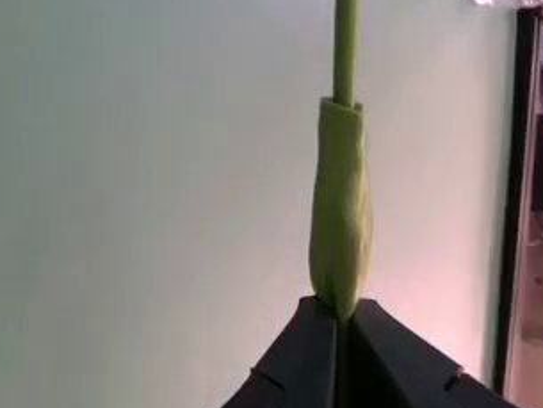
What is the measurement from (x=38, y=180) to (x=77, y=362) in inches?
2.74

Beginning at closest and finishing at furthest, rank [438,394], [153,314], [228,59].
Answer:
[438,394]
[153,314]
[228,59]

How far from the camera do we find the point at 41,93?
0.209 meters

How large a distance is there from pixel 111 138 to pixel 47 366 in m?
0.088

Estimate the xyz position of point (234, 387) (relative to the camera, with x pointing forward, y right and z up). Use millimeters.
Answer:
(278, -18, -89)

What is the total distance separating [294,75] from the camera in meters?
0.307

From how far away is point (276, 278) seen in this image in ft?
0.983

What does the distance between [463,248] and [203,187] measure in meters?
0.277

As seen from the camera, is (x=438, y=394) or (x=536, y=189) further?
(x=536, y=189)

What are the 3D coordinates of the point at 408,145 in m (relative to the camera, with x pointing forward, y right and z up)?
(0.394, 0.094, 0.040)

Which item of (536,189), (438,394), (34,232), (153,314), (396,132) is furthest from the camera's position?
(536,189)

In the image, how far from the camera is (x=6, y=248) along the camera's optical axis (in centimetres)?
20.0

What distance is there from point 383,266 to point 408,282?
0.036 m

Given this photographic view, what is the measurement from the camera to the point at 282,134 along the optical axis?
11.80 inches

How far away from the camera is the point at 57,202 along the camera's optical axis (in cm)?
21.3

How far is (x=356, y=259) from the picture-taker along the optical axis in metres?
0.098

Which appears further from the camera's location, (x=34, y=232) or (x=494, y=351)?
(x=494, y=351)

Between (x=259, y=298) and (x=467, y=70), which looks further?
(x=467, y=70)

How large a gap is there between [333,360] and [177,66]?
7.70 inches

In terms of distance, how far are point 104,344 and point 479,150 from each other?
36.0 centimetres

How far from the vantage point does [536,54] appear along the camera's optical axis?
52.9cm

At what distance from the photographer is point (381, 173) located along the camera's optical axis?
1.215 ft

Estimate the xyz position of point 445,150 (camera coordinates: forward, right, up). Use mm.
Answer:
(434, 133, 40)
